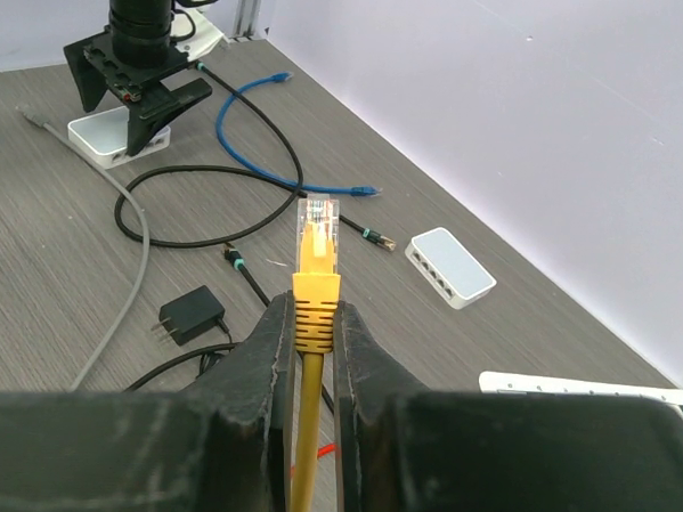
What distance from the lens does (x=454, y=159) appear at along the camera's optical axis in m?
0.755

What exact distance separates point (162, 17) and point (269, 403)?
0.501 meters

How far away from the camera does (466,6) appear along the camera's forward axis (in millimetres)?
658

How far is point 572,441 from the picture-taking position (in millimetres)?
33

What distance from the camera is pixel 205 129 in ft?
2.194

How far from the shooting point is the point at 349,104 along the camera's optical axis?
33.28 inches

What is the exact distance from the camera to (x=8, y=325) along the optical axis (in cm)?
41.0

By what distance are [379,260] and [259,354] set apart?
1.694 ft

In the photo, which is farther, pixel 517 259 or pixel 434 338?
pixel 517 259

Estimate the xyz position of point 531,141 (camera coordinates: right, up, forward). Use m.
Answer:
(0.256, 0.153, 0.669)

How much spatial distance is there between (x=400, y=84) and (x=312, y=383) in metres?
0.711

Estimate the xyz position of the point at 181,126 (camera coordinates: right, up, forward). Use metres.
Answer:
(-0.216, 0.175, 0.658)

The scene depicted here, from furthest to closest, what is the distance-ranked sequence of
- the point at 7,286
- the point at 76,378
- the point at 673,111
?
the point at 673,111 > the point at 7,286 > the point at 76,378

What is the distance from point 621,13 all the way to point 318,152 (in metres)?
0.402

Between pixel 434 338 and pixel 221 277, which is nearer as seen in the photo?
pixel 221 277

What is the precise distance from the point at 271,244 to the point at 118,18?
275mm

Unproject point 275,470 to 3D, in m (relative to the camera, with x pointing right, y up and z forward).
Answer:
(-0.011, -0.035, 0.079)

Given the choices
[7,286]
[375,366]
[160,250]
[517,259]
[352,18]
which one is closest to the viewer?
[375,366]

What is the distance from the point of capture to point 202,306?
0.455 m

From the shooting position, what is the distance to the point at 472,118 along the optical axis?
711mm

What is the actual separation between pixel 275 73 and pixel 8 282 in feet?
1.795

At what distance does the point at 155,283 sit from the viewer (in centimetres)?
48.5
